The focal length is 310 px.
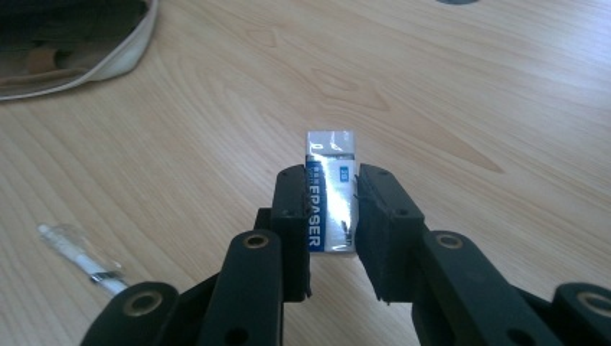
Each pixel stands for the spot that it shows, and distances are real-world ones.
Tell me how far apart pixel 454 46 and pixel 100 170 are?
24.8 cm

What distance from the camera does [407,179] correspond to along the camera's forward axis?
6.78 inches

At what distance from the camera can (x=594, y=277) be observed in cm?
14.0

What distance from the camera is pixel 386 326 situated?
0.14 meters

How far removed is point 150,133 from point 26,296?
111mm

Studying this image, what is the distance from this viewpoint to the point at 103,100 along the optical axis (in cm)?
22.7

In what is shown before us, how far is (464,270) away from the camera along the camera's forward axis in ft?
0.20

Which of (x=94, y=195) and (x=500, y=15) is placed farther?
(x=500, y=15)

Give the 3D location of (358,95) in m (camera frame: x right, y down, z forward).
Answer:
(0.034, -0.050, 0.203)

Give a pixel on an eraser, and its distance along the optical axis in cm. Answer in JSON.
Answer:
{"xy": [329, 192], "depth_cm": 9.2}

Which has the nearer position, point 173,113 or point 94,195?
point 94,195

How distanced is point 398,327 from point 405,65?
0.16m

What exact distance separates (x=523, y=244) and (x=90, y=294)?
0.22m

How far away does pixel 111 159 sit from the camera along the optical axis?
20.2 centimetres

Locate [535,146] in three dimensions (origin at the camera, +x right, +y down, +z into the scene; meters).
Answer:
(0.128, -0.015, 0.173)

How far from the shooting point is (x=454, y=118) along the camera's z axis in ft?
0.61

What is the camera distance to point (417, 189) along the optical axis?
16.9 centimetres

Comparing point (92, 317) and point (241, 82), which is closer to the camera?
point (92, 317)
